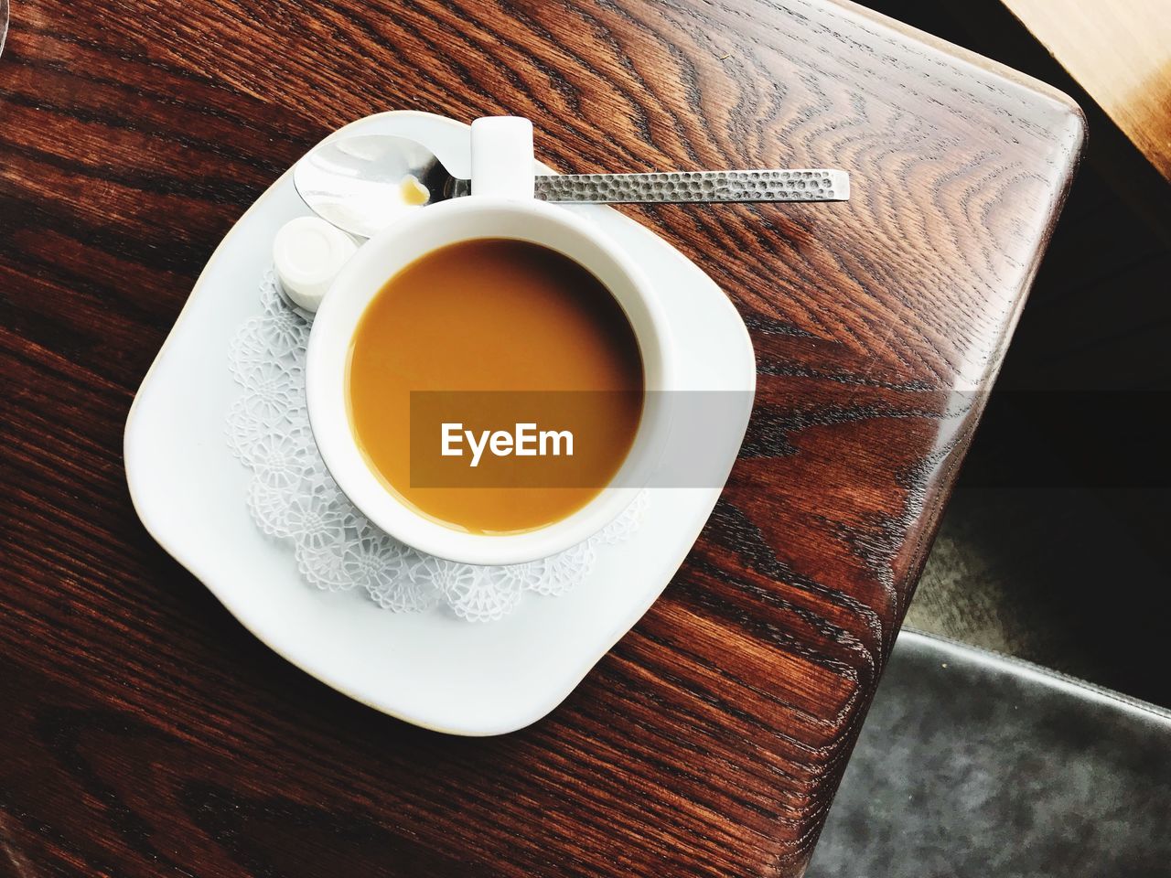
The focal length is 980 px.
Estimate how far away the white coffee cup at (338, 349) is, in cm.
23.3
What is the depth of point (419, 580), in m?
0.257
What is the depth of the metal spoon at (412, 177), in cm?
26.1
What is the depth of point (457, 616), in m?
0.258
